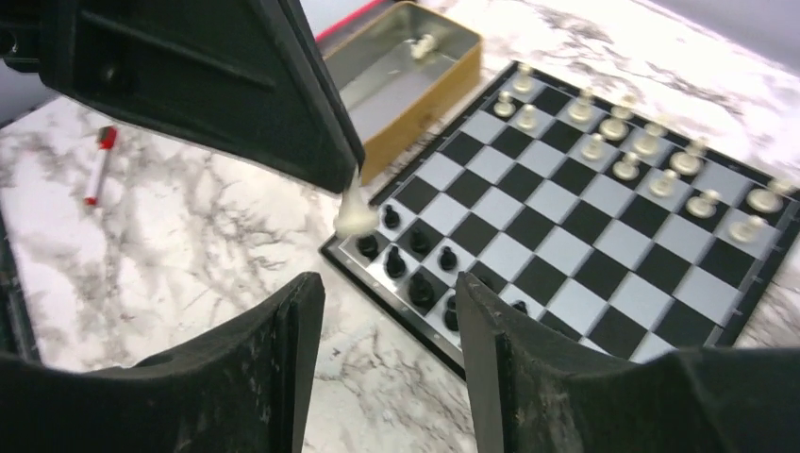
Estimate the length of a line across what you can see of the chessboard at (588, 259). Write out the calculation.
True size ≈ 27.7 cm
Opposite edges: (412, 162), (734, 340)
Size in the image = √((734 − 412)² + (340 − 162)²) = 368 px
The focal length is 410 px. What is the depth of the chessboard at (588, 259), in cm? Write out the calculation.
Depth = focal length × true size ÷ size in the image = 410 × 27.7 ÷ 368 = 30.9 cm
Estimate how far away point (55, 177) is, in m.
0.46
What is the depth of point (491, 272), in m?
0.32
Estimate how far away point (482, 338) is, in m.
0.10
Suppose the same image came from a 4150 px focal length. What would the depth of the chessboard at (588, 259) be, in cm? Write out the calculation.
Depth = focal length × true size ÷ size in the image = 4150 × 27.7 ÷ 368 = 312.4 cm
